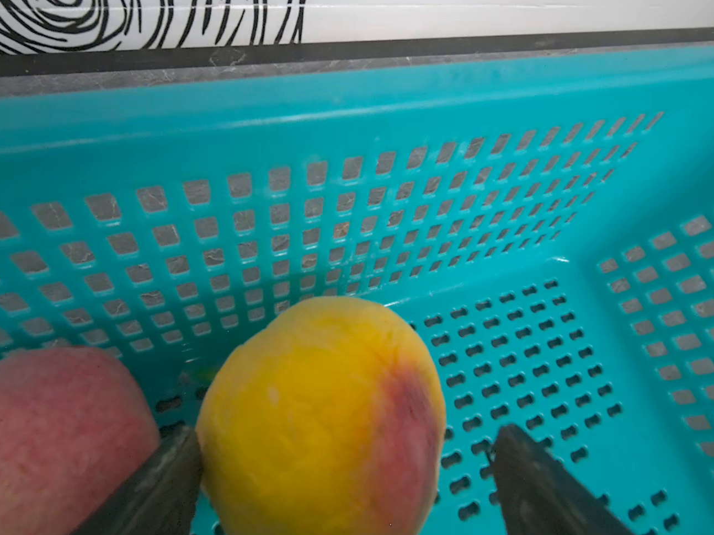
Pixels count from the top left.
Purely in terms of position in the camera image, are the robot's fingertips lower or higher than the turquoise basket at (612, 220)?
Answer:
lower
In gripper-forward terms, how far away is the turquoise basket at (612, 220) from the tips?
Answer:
109 mm
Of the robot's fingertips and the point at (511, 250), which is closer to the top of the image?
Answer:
the point at (511, 250)
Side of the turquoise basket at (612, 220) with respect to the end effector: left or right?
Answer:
right
